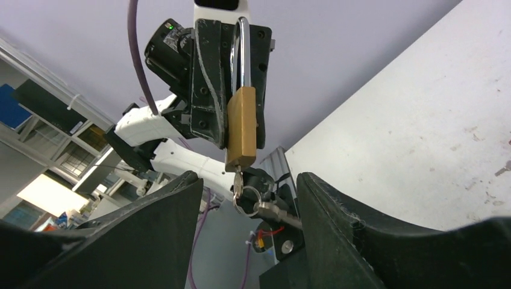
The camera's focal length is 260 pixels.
The approach depth from the fingertips to the padlock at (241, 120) is about three centimetres.
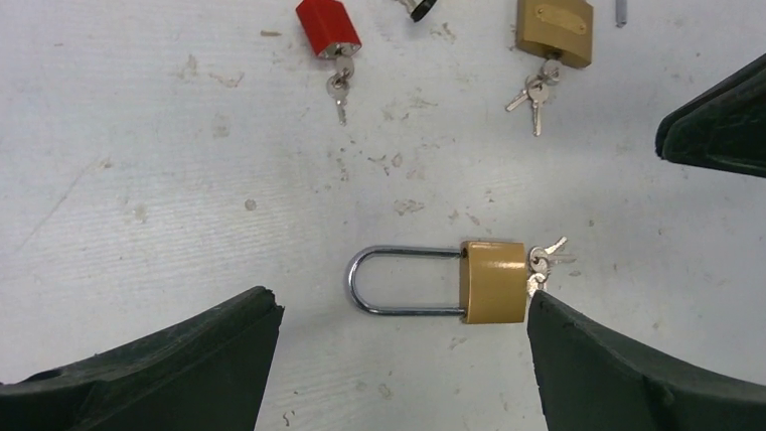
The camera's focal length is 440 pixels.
The approach depth from the fingertips to the silver key at (337, 85) is about eighteen centimetres.
